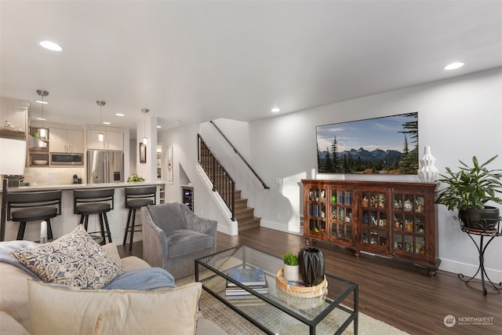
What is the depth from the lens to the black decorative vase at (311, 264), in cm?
171.5
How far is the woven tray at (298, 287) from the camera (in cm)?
170.8
